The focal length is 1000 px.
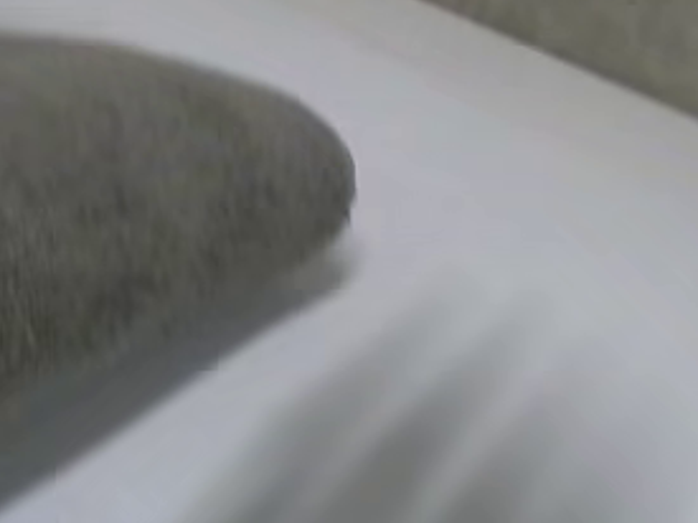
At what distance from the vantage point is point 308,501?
0.264 meters

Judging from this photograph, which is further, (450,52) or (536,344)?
(450,52)

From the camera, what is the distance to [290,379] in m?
0.304

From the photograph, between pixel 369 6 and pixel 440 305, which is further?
pixel 369 6

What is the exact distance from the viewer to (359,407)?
301 millimetres

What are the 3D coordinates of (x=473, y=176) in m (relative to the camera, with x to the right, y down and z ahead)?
(0.059, -0.040, 0.470)

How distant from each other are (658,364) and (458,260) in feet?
0.276

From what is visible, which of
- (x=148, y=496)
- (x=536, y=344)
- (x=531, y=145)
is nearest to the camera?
(x=148, y=496)

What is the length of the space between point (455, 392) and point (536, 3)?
1.470ft

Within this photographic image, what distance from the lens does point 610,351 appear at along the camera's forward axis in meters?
0.366

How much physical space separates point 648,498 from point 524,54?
42.8 cm

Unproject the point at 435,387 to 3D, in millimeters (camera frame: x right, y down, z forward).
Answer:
(27, 39, 319)

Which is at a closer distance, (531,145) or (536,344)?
(536,344)

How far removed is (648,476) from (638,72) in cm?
43.0

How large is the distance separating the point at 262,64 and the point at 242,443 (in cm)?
28.7

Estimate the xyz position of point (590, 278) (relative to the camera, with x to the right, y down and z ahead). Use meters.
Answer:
(0.099, 0.006, 0.411)

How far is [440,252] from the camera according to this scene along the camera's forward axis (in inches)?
15.55

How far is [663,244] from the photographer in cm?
46.6

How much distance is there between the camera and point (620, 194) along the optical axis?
0.506m

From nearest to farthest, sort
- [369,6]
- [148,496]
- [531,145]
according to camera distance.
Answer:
[148,496], [531,145], [369,6]

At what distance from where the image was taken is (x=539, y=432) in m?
0.313

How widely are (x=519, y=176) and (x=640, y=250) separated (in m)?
0.070

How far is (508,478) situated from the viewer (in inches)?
11.49
